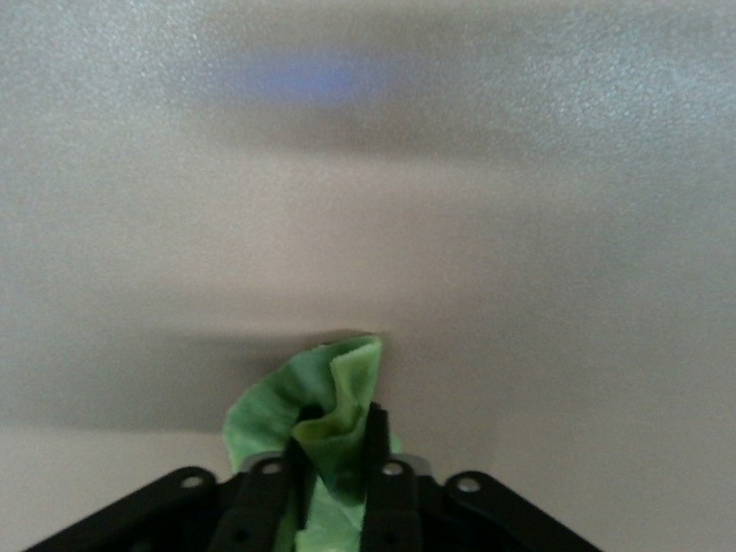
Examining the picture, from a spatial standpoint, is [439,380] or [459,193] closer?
[459,193]

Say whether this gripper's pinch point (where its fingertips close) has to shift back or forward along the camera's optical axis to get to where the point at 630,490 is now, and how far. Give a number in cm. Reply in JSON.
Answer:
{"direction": "forward", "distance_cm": 1.9}

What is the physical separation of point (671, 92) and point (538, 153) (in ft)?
0.120

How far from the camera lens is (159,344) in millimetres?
142

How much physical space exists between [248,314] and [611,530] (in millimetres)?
183

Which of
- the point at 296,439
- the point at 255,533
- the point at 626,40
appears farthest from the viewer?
the point at 296,439

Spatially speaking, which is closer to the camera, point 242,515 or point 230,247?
point 242,515

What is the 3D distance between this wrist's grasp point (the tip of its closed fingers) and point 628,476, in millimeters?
117

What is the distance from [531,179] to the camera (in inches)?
4.91

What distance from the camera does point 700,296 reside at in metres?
0.144

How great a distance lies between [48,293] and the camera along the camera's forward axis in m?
0.132

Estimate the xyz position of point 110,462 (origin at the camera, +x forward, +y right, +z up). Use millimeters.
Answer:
(163, -96, -67)

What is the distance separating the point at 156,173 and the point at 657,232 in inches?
5.72

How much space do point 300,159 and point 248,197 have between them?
0.018 metres

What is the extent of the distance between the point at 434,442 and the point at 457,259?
74 mm

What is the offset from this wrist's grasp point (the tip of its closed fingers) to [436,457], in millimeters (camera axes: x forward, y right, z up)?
(5, 35, -5)

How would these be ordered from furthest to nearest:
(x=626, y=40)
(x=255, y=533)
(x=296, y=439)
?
(x=296, y=439), (x=626, y=40), (x=255, y=533)

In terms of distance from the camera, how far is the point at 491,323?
0.474 ft

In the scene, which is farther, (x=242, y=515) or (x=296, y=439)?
(x=296, y=439)

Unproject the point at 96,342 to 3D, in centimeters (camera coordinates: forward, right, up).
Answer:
(14.0, -8.8, -1.9)

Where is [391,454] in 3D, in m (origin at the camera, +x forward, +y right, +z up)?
(0.127, 0.006, -0.050)

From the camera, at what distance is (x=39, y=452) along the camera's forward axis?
0.521 ft

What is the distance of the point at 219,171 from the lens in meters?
0.120

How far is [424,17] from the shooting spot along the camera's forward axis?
0.106 m

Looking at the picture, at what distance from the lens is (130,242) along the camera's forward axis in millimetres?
127

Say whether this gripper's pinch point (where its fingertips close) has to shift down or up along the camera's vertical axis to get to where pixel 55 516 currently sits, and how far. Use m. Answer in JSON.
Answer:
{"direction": "down", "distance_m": 0.030}
